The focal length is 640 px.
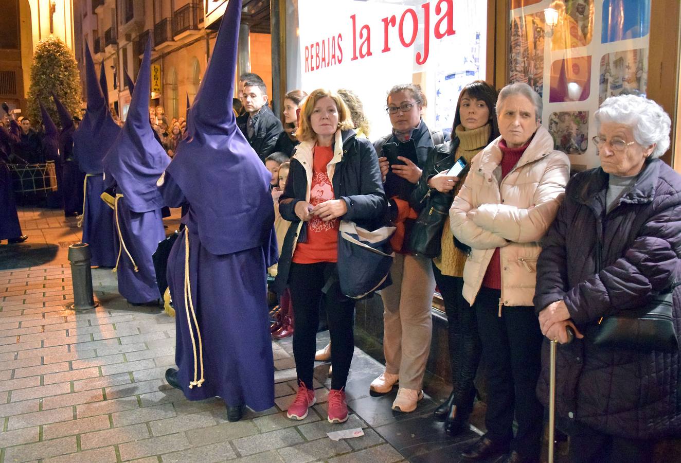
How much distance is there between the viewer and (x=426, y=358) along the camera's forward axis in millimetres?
4016

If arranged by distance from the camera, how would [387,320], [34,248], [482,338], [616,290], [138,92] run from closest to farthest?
[616,290]
[482,338]
[387,320]
[138,92]
[34,248]

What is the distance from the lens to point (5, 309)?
245 inches

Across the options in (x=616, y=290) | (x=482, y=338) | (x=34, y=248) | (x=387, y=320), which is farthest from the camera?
(x=34, y=248)

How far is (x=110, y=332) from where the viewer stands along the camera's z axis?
555cm

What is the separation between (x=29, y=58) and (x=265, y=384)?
72.1 feet

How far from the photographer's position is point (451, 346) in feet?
12.4

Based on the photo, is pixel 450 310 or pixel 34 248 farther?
pixel 34 248

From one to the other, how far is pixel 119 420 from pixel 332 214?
1800 millimetres

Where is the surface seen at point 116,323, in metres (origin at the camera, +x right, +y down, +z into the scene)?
(-2.02, 0.83, 5.80)

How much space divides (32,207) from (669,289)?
15252 mm

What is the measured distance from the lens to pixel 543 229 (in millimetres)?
2896

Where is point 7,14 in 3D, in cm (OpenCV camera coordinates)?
(-1400, -913, 2703)

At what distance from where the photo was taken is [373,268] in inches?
141

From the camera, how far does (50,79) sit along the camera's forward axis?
58.9 ft

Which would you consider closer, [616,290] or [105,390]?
[616,290]

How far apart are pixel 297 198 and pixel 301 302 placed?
62 centimetres

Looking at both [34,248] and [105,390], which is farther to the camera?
[34,248]

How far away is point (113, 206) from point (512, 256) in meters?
4.55

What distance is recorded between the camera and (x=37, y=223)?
1238 cm

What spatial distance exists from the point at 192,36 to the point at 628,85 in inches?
749

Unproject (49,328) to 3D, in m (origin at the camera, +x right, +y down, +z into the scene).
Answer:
(-2.57, 0.86, 5.66)

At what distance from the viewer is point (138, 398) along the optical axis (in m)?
4.18
